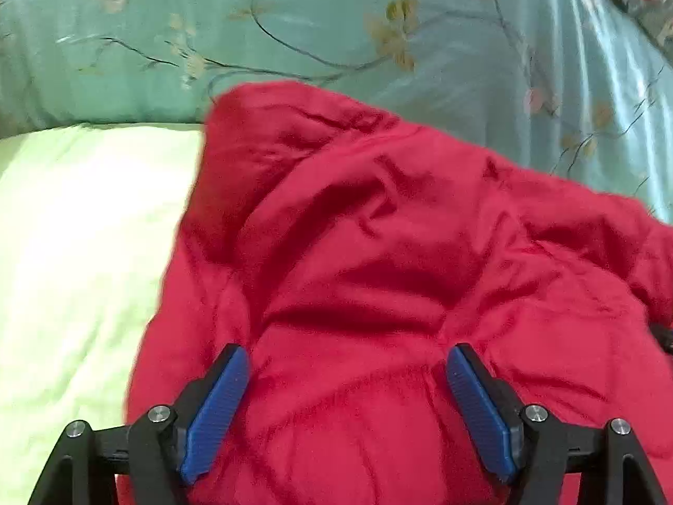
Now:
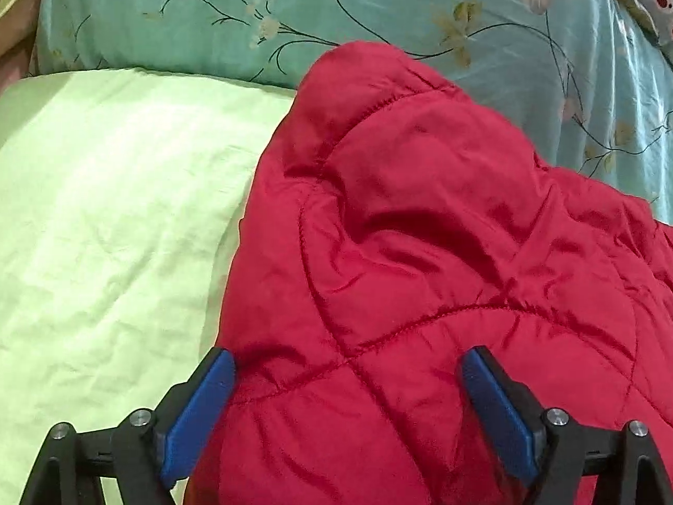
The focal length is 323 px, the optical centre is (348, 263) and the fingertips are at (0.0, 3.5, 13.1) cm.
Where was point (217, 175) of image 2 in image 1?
[154, 238]
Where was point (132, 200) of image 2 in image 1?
[80, 273]
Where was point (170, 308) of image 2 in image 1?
[121, 381]
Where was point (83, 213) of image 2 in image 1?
[42, 287]
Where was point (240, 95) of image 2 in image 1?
[181, 141]
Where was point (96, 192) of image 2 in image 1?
[50, 267]
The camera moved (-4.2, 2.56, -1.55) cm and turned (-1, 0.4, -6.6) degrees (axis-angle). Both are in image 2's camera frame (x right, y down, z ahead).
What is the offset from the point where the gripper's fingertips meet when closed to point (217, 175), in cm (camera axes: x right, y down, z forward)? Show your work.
Same point in image 1: (154, 238)
Lens distortion: too large to triangulate
Estimated depth ≈ 21.3 cm
Right of the camera ≈ -9.4 cm
Down from the camera ≈ -6.3 cm
From the fingertips = (right, down, depth) - fingertips = (-9.4, -6.3, 21.3) - (0.0, 3.5, 13.1) = (-9.4, -9.8, 8.2) cm
Is that point where the fingertips would close? no
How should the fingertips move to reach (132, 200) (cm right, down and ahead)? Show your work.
Same point in image 1: (80, 273)
Lens distortion: too large to triangulate
Estimated depth ≈ 18.3 cm
Right of the camera ≈ -14.8 cm
Down from the camera ≈ -4.3 cm
From the fingertips = (right, down, depth) - fingertips = (-14.8, -4.3, 18.3) - (0.0, 3.5, 13.1) = (-14.8, -7.8, 5.2) cm
Is that point where the fingertips would close? no
